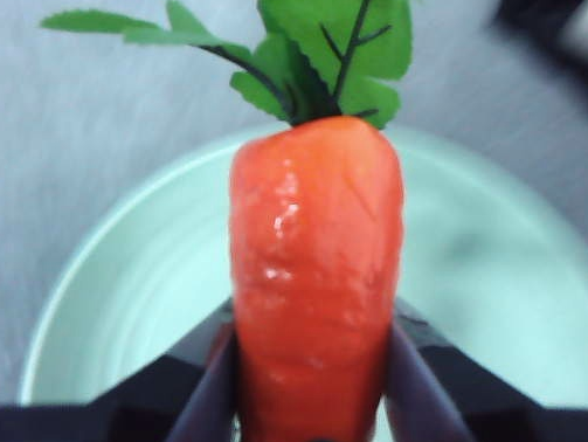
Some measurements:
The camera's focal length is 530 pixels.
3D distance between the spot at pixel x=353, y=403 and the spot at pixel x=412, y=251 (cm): 13.2
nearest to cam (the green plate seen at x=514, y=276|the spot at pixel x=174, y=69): green plate seen at x=514, y=276
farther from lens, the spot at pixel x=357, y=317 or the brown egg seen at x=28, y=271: No brown egg visible.
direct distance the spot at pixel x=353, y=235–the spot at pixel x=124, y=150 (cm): 19.3
